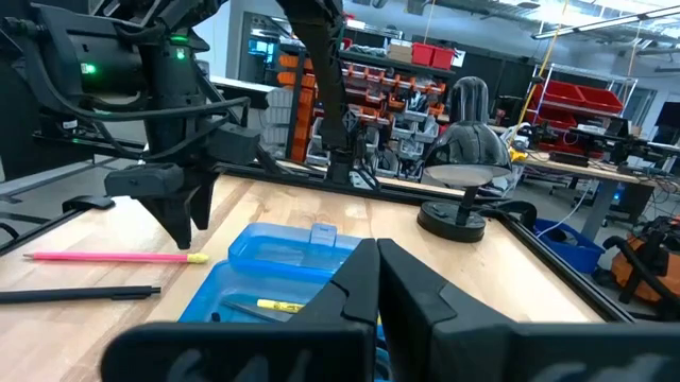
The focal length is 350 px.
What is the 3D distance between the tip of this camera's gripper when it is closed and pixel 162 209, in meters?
0.279

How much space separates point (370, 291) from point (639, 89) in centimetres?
592.2

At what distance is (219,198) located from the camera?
1.991ft

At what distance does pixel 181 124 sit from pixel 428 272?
306 mm

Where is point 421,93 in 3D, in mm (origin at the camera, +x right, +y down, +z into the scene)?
(497, -616, 2147)

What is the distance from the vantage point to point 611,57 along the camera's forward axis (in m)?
4.420

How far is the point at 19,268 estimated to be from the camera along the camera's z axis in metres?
0.347

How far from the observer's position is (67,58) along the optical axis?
252 millimetres

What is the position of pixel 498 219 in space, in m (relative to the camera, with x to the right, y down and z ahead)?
(0.346, 0.059, 0.756)

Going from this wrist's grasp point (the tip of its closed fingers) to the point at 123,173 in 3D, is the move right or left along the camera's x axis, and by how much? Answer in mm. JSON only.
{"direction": "left", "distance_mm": 201}

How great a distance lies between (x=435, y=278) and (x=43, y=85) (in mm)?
313

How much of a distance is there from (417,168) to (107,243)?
204.9 centimetres

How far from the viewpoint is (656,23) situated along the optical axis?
4.156 metres

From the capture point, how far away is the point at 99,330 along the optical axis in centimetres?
29.6

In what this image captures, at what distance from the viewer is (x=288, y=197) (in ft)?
2.206

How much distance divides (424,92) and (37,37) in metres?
2.093

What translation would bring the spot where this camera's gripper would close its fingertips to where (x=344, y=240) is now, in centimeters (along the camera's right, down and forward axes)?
(-0.6, 5.3, 40.4)

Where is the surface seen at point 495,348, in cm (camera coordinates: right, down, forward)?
(1.7, 1.7, 3.7)

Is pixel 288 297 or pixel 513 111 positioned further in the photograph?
pixel 513 111

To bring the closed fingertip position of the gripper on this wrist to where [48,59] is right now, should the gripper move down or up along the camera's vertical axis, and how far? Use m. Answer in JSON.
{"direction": "up", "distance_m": 0.116}

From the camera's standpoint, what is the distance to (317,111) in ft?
8.162

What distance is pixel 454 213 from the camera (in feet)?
2.189

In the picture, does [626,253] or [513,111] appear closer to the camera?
[626,253]

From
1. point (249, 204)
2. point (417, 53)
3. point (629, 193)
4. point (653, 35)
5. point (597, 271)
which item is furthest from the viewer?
point (653, 35)

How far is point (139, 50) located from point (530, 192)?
410.3 centimetres

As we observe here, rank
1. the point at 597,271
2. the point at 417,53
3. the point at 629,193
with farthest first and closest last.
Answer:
the point at 629,193 → the point at 597,271 → the point at 417,53

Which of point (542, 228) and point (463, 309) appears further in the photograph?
point (542, 228)
